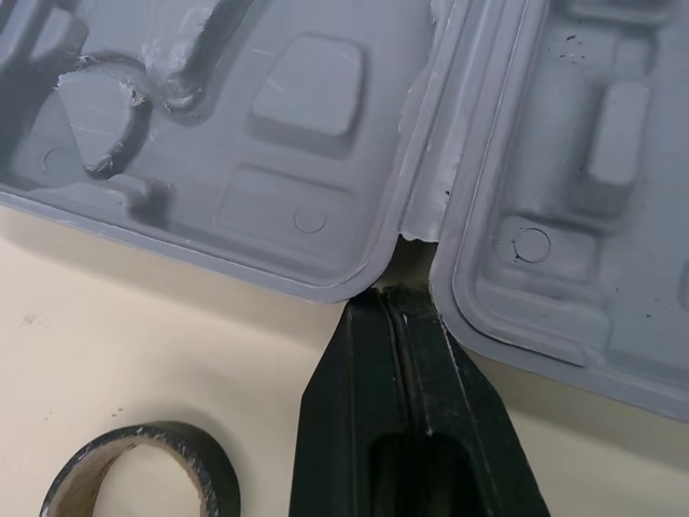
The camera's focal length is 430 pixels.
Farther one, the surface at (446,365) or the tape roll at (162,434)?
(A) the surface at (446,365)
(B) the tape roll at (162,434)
B

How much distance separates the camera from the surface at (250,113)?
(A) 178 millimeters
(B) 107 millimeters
B

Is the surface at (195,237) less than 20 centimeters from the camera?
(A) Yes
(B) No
A

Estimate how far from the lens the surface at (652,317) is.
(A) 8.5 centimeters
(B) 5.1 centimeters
A

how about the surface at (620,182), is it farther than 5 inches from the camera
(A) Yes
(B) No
B

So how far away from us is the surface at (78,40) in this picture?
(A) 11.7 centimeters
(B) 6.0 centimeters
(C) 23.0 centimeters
A

